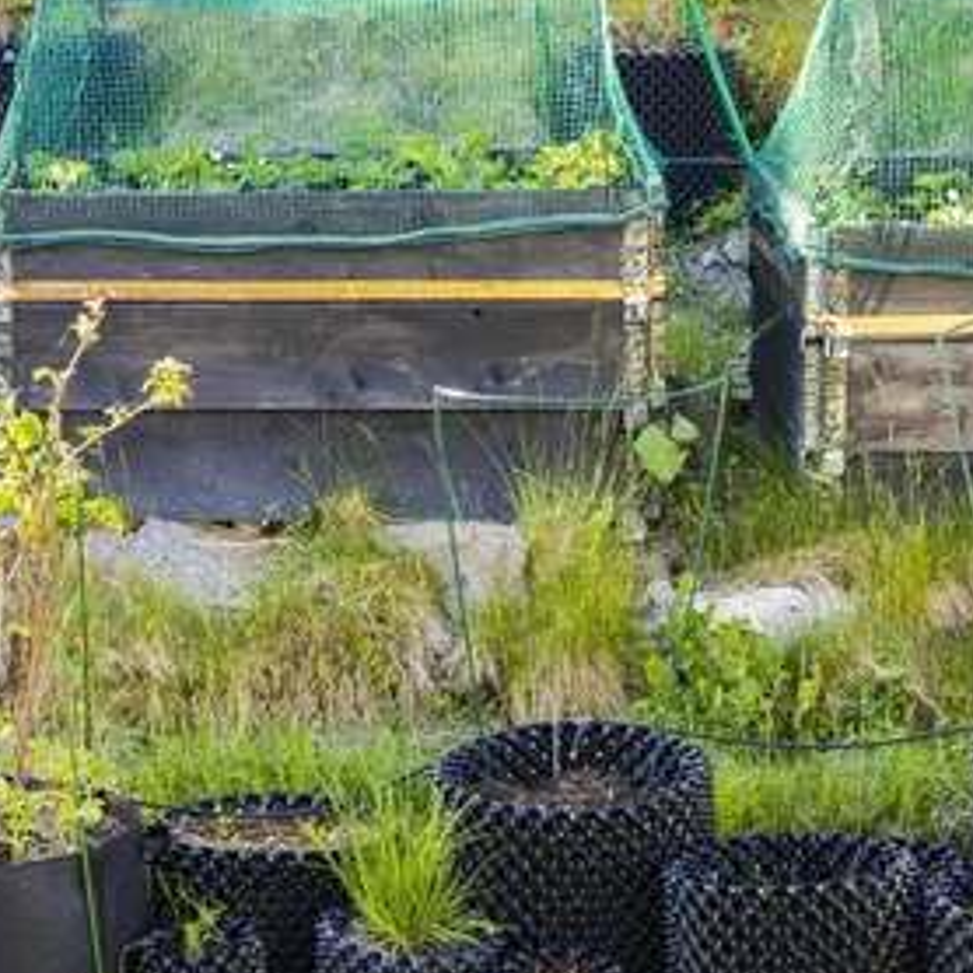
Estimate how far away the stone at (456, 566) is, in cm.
624.0
